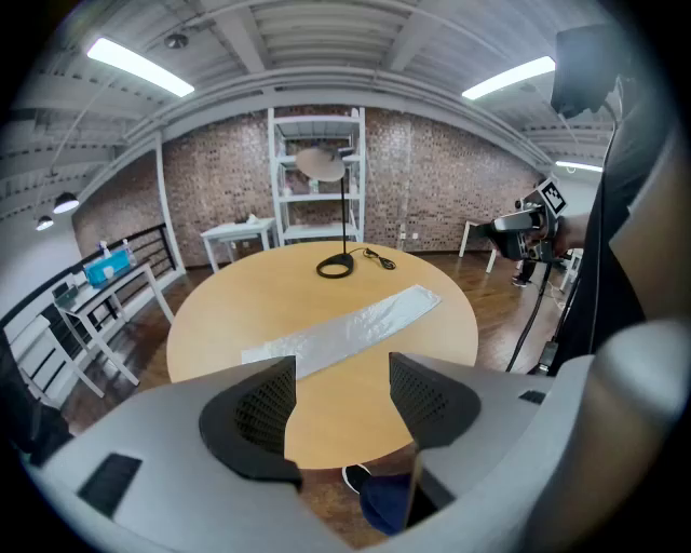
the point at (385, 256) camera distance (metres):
0.8
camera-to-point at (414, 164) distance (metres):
2.1
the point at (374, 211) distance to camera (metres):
2.4
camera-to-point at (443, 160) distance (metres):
2.1
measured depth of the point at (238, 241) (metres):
2.3
